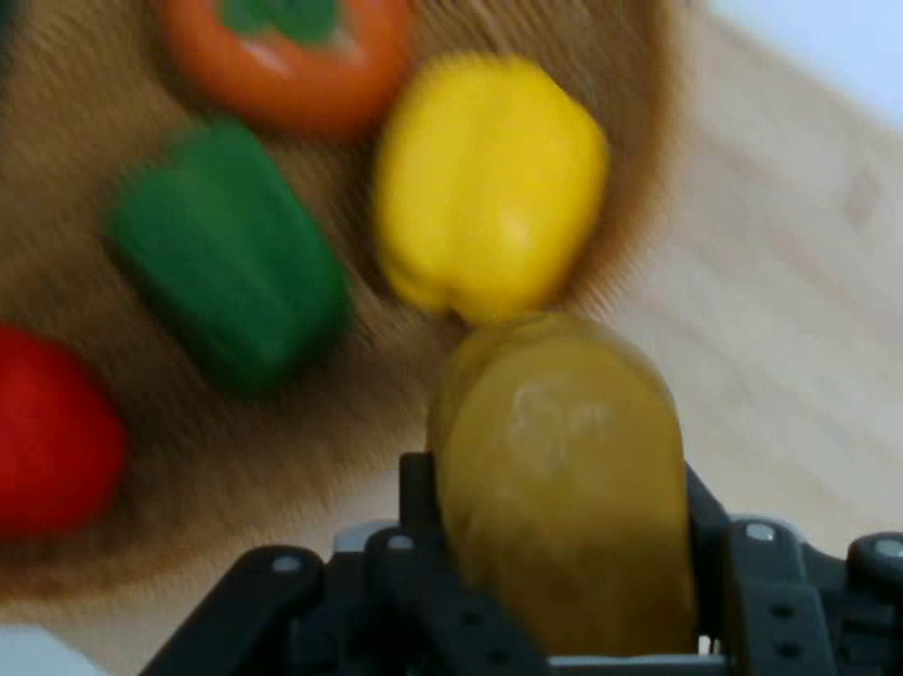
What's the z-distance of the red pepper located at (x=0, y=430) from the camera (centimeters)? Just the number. 31.2
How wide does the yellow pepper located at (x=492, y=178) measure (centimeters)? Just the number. 8.0
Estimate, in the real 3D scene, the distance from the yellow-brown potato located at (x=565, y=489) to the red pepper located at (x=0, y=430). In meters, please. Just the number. 0.215
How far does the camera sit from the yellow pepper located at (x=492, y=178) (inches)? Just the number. 13.2
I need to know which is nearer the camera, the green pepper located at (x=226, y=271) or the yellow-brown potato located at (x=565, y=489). yellow-brown potato
